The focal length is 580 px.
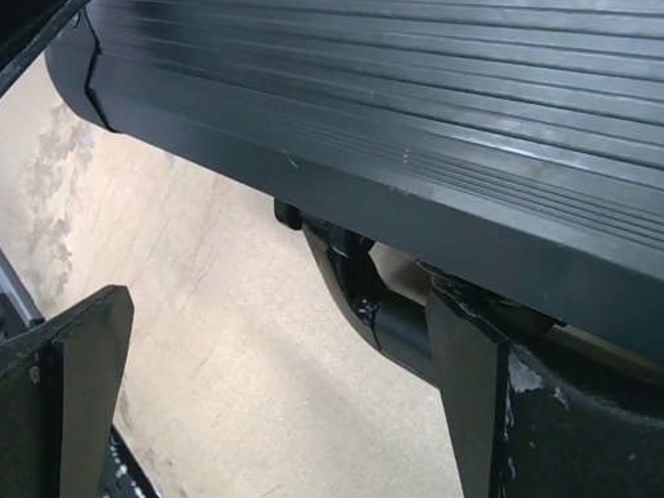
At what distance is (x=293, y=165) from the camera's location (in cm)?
11.4

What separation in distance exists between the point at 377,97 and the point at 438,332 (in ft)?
0.221

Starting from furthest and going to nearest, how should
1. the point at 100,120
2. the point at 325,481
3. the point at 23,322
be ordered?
1. the point at 23,322
2. the point at 325,481
3. the point at 100,120

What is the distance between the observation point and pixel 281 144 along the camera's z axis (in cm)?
11.5

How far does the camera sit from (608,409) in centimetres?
7.4

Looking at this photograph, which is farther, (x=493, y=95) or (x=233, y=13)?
(x=233, y=13)

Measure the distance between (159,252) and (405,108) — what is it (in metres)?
0.253

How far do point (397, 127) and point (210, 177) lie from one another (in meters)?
0.207

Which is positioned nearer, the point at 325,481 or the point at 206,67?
the point at 206,67

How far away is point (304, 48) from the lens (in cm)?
11.0

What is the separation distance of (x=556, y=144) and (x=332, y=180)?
41mm

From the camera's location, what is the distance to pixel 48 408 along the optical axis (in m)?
0.095

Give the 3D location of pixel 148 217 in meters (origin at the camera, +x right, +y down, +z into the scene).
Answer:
(-0.108, -0.018, 0.331)

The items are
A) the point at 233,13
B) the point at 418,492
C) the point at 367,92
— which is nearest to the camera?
the point at 367,92

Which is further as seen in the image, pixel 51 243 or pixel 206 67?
pixel 51 243

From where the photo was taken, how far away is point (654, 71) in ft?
0.239

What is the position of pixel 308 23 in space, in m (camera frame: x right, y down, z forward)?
(-0.005, -0.043, 0.109)

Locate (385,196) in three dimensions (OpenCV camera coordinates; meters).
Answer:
(0.009, -0.009, 0.100)

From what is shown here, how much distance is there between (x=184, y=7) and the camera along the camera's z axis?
133 mm

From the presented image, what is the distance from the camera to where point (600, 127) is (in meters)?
0.077

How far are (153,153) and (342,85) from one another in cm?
24.8

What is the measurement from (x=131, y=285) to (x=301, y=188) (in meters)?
0.260

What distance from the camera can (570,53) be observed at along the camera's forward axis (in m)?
0.079
